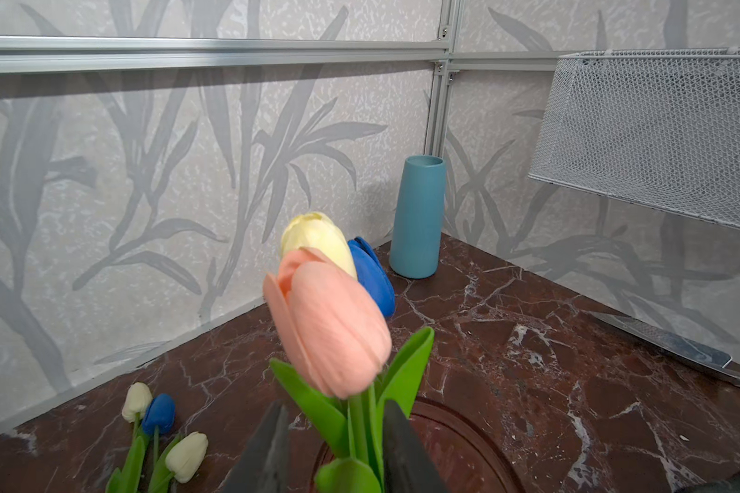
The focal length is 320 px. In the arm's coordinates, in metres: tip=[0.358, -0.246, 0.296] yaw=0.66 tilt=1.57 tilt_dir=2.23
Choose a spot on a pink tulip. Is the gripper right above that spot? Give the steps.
Pink tulip: at (328, 329)
Where the gripper would land: below the picture
Offset right in the picture ≈ 0.000 m
Offset up in the picture ≈ 0.011 m
Picture right, in the arm's axes = (cos(yaw), sin(yaw)) = (cos(0.66), sin(0.66)) = (0.790, 0.613)
Picture up, in the arm's axes = (-sin(yaw), cos(yaw)) = (-0.613, 0.790)
Move = offset right * picture right + offset up * picture up = 0.000 * (0.790, 0.613) + 0.011 * (-0.613, 0.790) = (-0.007, 0.009) m
Target = tip + move = (0.358, -0.246) + (-0.007, 0.009) = (0.351, -0.237) m
Length of the move = sqrt((-0.007)^2 + 0.009^2) = 0.011 m
Lined up (within 0.02 m)? 0.011 < 0.02, so yes
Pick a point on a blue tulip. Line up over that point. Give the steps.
Blue tulip: at (372, 274)
Where the gripper would land: below the picture
Offset right in the picture ≈ 0.021 m
Offset up in the picture ≈ 0.071 m
Picture right, in the arm's axes = (cos(yaw), sin(yaw)) = (cos(0.66), sin(0.66)) = (0.790, 0.613)
Picture up, in the arm's axes = (-sin(yaw), cos(yaw)) = (-0.613, 0.790)
Move = offset right * picture right + offset up * picture up = 0.021 * (0.790, 0.613) + 0.071 * (-0.613, 0.790) = (-0.027, 0.069) m
Target = tip + move = (0.358, -0.246) + (-0.027, 0.069) = (0.331, -0.177) m
Length of the move = sqrt((-0.027)^2 + 0.069^2) = 0.074 m
Lined up before moving (within 0.02 m)? 0.074 >= 0.02, so no
